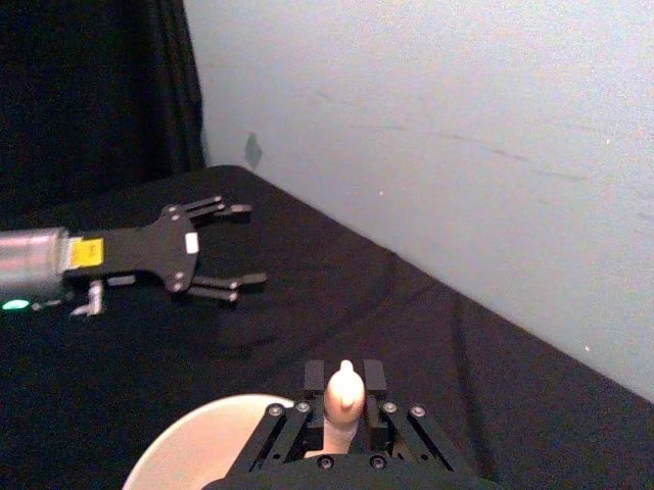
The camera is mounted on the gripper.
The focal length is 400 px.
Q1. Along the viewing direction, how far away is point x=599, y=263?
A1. 36.0 centimeters

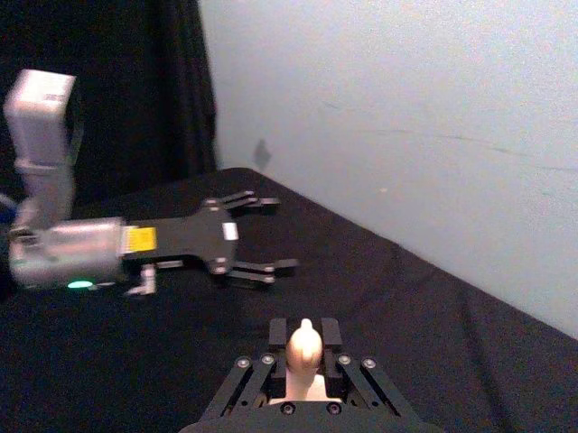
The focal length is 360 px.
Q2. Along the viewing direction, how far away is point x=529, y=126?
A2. 35.6 centimeters

